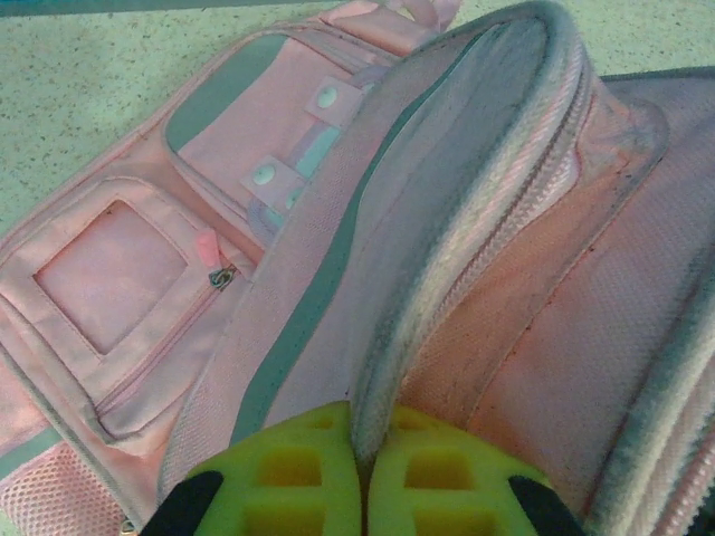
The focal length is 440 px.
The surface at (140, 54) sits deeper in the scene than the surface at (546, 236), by 27 centimetres.
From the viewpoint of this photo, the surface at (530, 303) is 9 centimetres away.
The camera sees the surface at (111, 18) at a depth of 37 centimetres.
